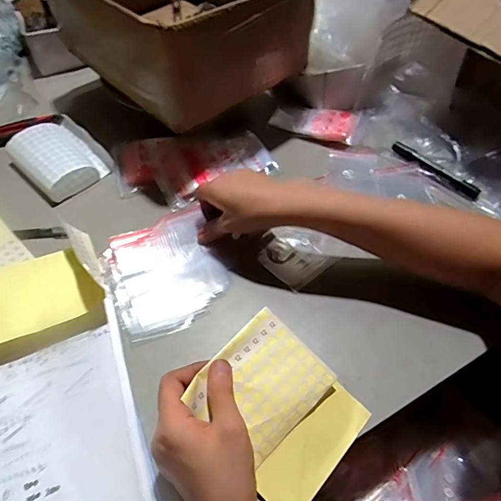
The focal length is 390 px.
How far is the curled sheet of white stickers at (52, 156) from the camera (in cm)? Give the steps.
Endpoints: (29, 127), (87, 188)
Actual span ≈ 12.2 cm
Apparent span = √((87 − 29)² + (188 − 127)²) = 84 px
Depth = focal length × actual span ÷ apparent span = 390 × 12.2 ÷ 84 = 56.6 cm
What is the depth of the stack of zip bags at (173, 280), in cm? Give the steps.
Endpoints: (117, 315), (227, 270)
Actual span ≈ 14.0 cm
Apparent span = √((227 − 117)² + (315 − 270)²) = 119 px
Depth = focal length × actual span ÷ apparent span = 390 × 14.0 ÷ 119 = 45.9 cm
